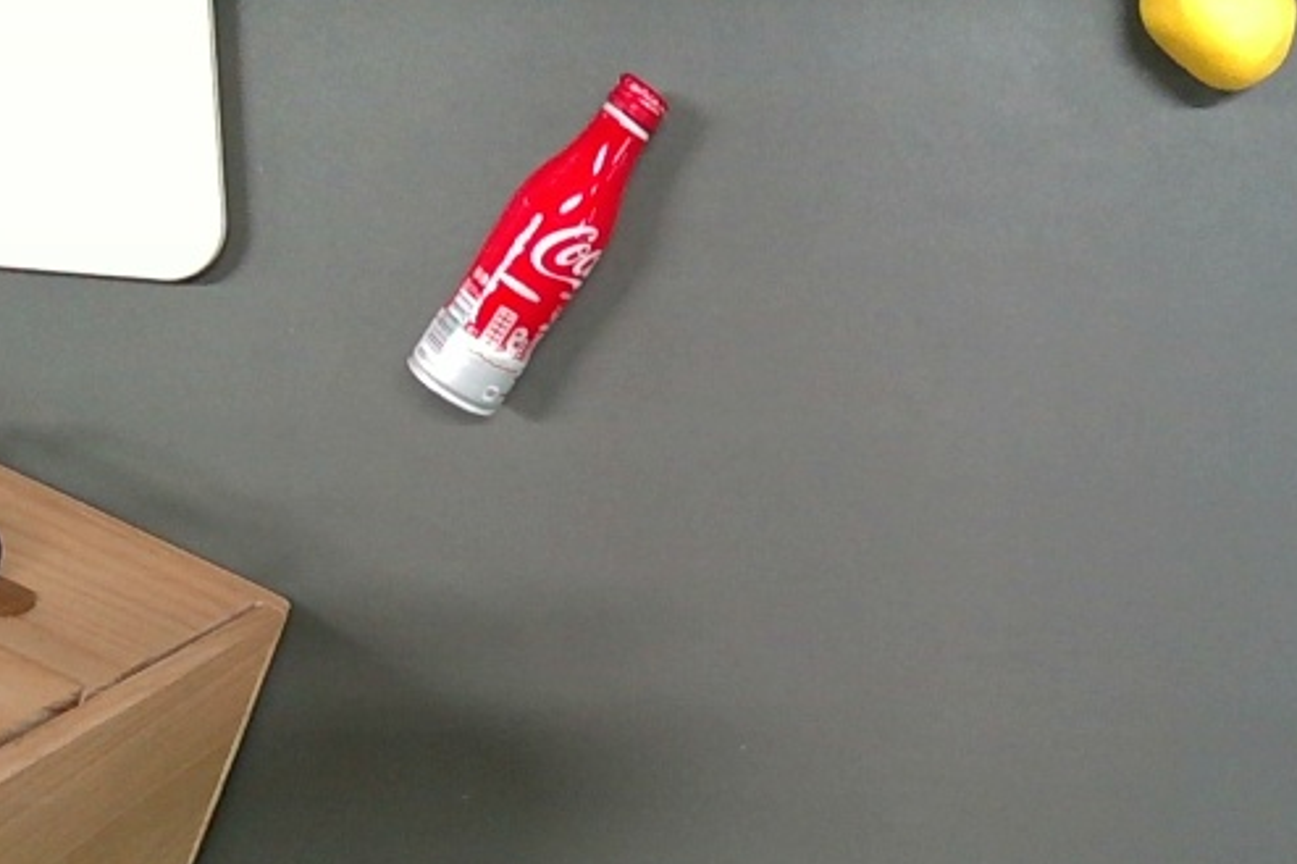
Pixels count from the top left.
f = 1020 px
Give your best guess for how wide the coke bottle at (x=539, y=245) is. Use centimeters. I'd say 5cm.
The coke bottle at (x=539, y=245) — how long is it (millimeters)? Roughly 188mm.
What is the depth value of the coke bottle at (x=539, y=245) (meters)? Approximately 0.50m.
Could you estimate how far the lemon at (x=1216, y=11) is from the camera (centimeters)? Maybe 47cm.
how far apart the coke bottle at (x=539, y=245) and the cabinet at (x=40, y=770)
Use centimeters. About 32cm, straight-line.
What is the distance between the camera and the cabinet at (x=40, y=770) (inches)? 16in, roughly.
